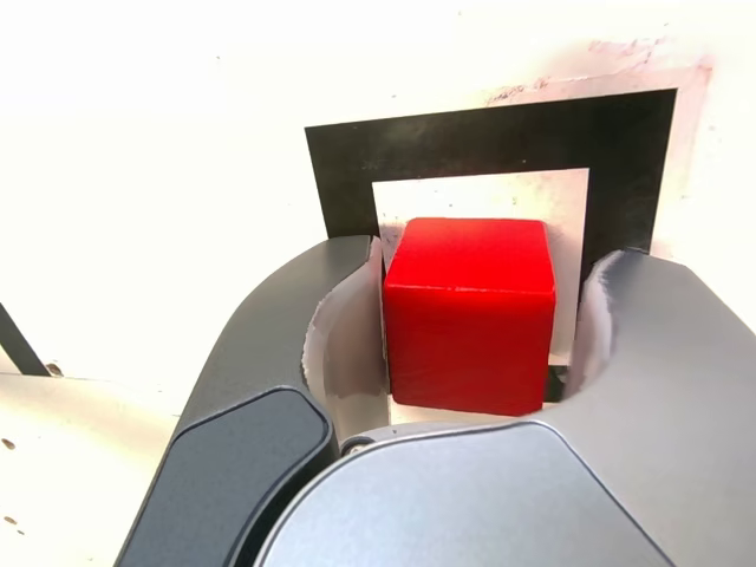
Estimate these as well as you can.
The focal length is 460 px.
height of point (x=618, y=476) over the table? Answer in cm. 9 cm
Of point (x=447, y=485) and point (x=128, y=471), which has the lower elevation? point (x=128, y=471)
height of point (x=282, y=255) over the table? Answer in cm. 0 cm
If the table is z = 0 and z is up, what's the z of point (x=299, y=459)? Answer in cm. 9 cm
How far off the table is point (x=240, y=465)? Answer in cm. 10 cm
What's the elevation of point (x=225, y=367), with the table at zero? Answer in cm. 8 cm
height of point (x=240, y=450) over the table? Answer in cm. 9 cm
